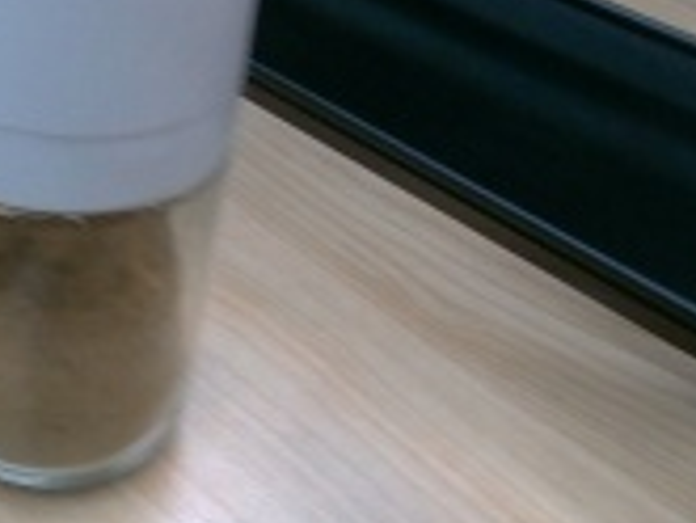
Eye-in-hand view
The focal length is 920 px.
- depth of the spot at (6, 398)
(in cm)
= 12.8
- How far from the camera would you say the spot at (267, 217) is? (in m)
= 0.210
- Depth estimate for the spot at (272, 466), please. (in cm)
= 15.6
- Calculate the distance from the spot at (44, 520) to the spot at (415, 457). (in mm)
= 64
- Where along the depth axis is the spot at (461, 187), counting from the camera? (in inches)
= 8.7
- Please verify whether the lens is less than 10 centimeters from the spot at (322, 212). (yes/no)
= no
